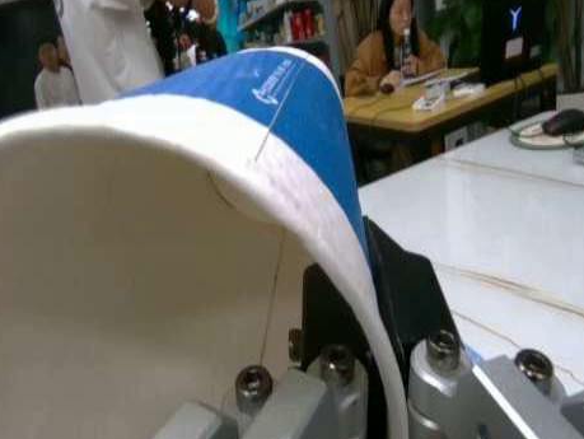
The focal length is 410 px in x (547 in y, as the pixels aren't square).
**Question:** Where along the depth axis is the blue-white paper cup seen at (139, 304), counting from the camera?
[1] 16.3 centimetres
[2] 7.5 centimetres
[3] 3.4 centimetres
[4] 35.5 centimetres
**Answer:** 1

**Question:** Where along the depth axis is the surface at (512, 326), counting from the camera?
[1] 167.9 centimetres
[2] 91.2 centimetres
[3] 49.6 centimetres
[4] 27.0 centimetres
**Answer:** 3

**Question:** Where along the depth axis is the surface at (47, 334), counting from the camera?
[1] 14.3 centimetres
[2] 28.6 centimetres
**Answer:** 1

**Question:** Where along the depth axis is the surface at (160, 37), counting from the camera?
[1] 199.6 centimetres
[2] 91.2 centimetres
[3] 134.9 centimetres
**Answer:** 3

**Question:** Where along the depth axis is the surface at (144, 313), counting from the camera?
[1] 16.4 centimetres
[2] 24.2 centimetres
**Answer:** 1

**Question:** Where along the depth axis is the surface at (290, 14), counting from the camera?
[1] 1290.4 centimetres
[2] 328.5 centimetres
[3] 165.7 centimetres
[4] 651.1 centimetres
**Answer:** 2

